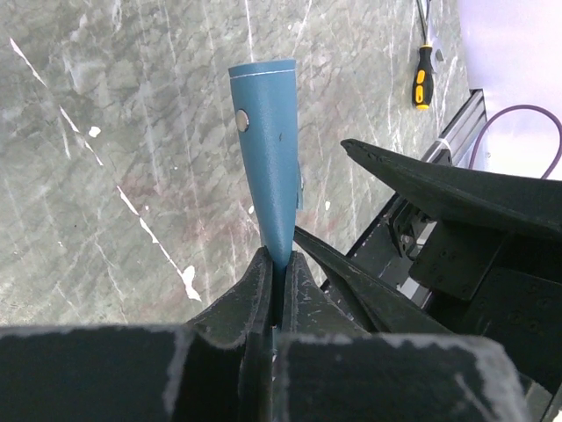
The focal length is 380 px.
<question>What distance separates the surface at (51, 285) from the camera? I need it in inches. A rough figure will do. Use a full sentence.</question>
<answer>The surface at (51, 285) has a depth from the camera of 9 in.</answer>
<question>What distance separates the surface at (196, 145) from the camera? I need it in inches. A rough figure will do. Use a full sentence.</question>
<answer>The surface at (196, 145) has a depth from the camera of 12 in.</answer>
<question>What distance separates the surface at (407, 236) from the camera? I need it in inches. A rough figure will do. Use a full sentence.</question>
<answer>The surface at (407, 236) has a depth from the camera of 21 in.</answer>
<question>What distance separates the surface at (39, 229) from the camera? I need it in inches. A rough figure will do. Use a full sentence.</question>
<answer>The surface at (39, 229) has a depth from the camera of 9 in.</answer>
